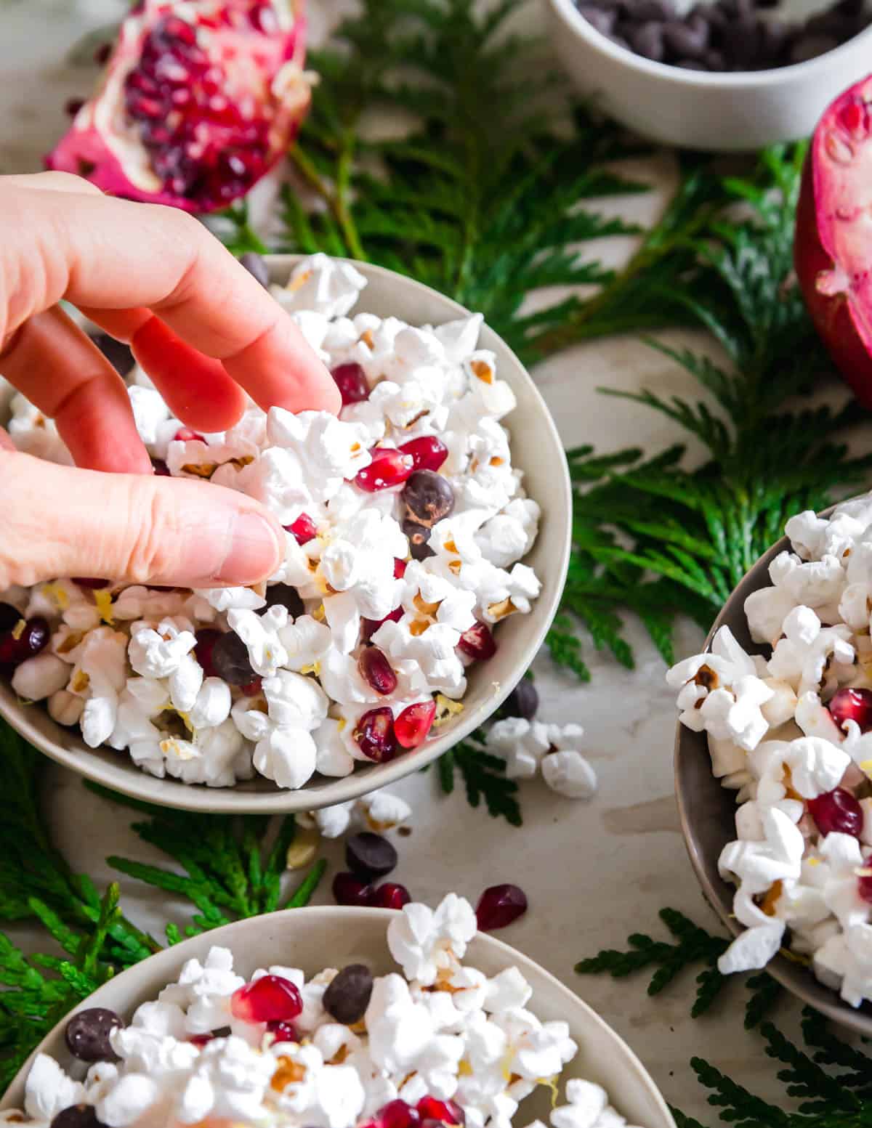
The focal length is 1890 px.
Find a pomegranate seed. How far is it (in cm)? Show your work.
Location: (267, 1001)
Edges: (230, 1004), (300, 999)
Apparent span = sqrt((300 - 230)**2 + (1004 - 999)**2) = 70 px
True span ~ 1.1 cm
Depth = focal length * true span / apparent span = 1890 * 1.1 / 70 = 29.7 cm
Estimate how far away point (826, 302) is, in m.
0.357
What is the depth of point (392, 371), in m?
0.340
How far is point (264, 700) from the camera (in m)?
0.320
